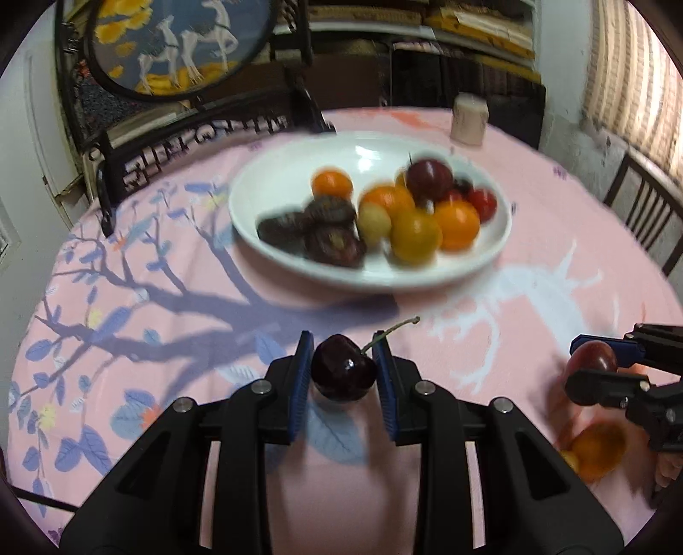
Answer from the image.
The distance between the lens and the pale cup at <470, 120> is 0.361 metres.
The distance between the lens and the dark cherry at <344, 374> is 0.099 metres.
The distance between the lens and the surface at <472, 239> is 0.182 metres.
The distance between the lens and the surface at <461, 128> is 0.380 metres.
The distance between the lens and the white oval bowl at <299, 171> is 0.282 metres.
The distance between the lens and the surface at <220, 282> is 0.186 metres.
